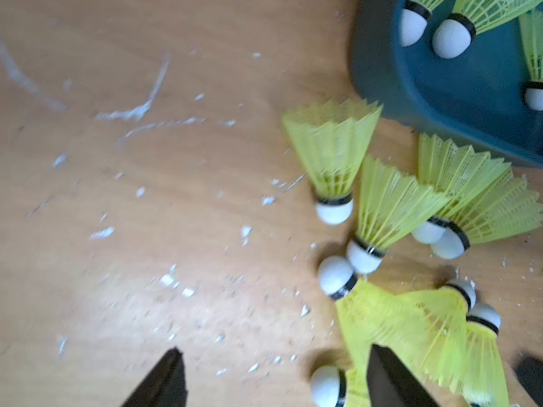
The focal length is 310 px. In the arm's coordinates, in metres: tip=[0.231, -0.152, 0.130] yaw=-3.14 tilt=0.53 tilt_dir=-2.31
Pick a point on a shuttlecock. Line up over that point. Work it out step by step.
Shuttlecock: pixel (330, 129)
Spot straight below the gripper: (200, 248)
Error right in the picture ≈ 0.072 m
Error up in the picture ≈ 0.074 m
Picture right, in the arm's axes = (cos(yaw), sin(yaw)) = (cos(-3.14), sin(-3.14)) = (-1.000, -0.002)
Picture up, in the arm's axes = (-sin(yaw), cos(yaw)) = (0.002, -1.000)
Move = error right × picture right + error up × picture up = 0.072 × (-1.000, -0.002) + 0.074 × (0.002, -1.000) = (-0.072, -0.074) m
Goal = tip + move = (0.231, -0.152) + (-0.072, -0.074) = (0.159, -0.226) m
Length of the move = √((-0.072)² + (-0.074)²) = 0.103 m
Lined up before moving (within 0.02 m)? 0.103 ≥ 0.02, so no
